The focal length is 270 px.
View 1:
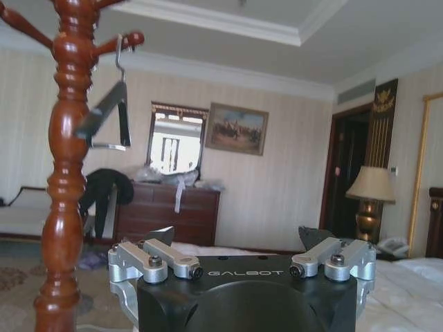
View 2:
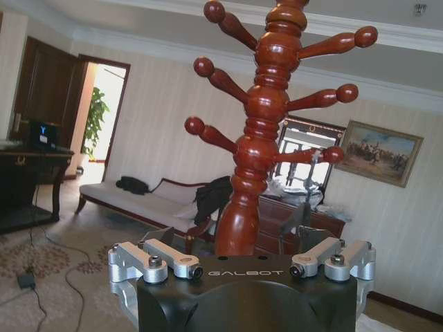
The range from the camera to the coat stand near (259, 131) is 0.50 m.
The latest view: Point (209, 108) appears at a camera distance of 3.75 m.
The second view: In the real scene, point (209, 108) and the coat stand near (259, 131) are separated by 3.35 m, point to point.
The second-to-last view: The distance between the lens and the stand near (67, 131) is 0.55 m.
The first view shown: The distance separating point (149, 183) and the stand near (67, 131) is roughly 2.64 m.
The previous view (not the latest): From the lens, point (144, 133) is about 3.56 m away.
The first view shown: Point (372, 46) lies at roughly 2.70 m from the camera.
